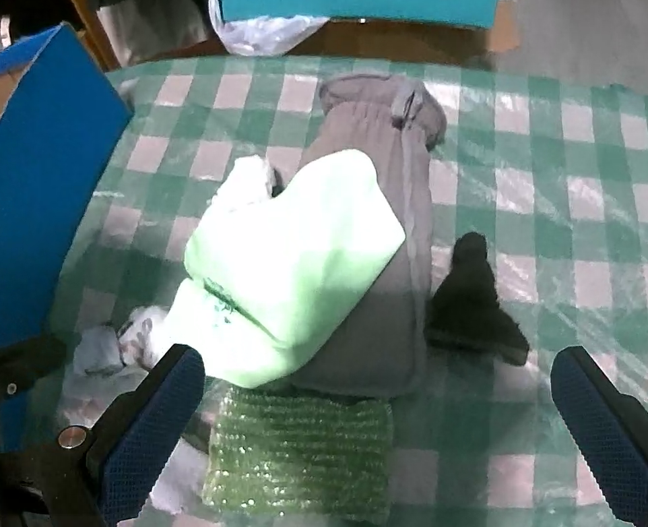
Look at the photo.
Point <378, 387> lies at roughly 23.5 centimeters from the camera.
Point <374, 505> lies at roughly 20.0 centimeters from the camera.
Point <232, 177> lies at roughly 27.3 centimeters from the camera.
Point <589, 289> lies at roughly 24.7 centimeters from the camera.
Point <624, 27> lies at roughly 84.1 centimeters from the camera.
